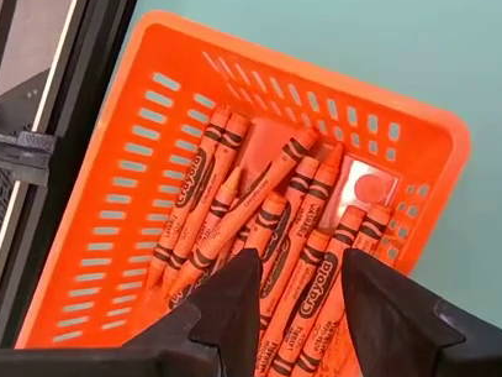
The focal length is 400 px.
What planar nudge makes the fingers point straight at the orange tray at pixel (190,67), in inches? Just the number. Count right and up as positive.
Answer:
(-1.5, 2.0)
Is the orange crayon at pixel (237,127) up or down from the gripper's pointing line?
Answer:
up
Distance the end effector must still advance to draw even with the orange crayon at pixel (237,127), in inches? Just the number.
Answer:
2.8
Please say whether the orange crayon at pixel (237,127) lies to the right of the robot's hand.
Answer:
Nope
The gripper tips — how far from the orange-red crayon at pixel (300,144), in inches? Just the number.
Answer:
2.3
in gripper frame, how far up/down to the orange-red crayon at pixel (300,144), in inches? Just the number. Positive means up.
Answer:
0.9
